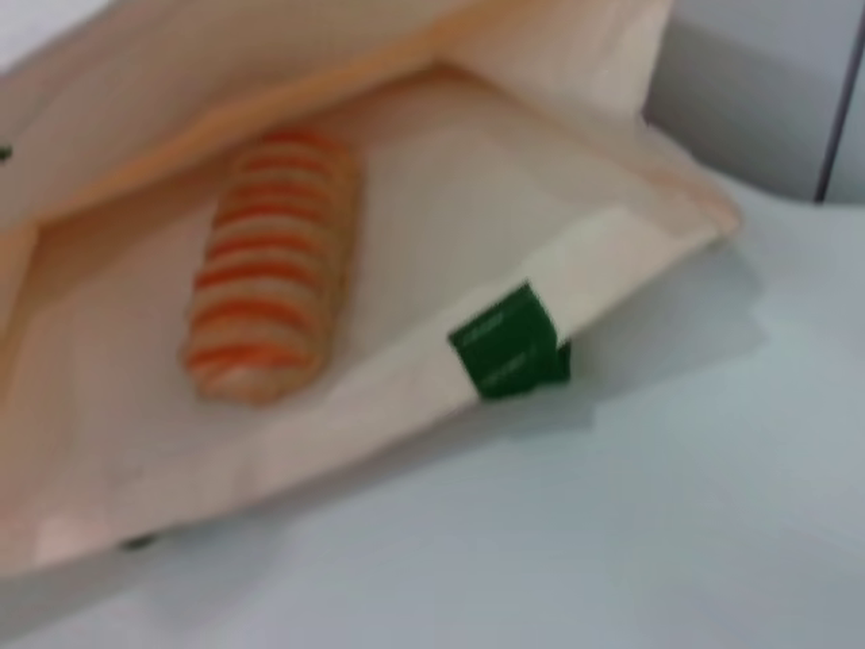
Question: Turning the camera which way, right or left, would fail to move the bread @ (269,261) toward the centre of the frame?
(1) right
(2) left
Answer: (1)

Question: Would moving the gripper leftward in the image take it from the bread @ (269,261) toward the green tag @ (511,341)?
(1) yes
(2) no
Answer: (2)

